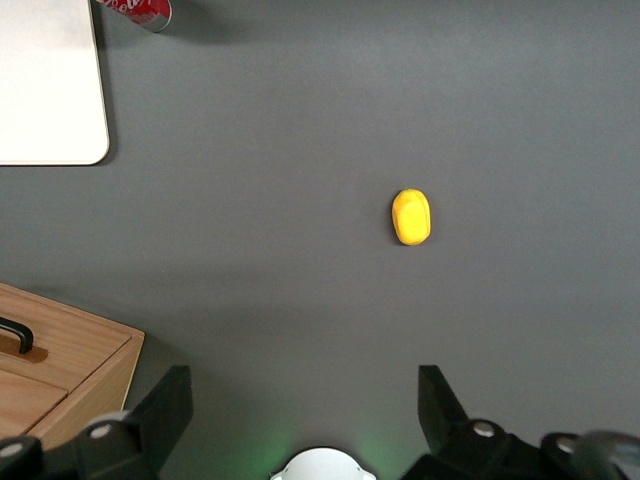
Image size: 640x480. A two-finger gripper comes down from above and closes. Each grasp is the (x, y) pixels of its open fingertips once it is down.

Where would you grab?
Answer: [[384, 218], [432, 214]]

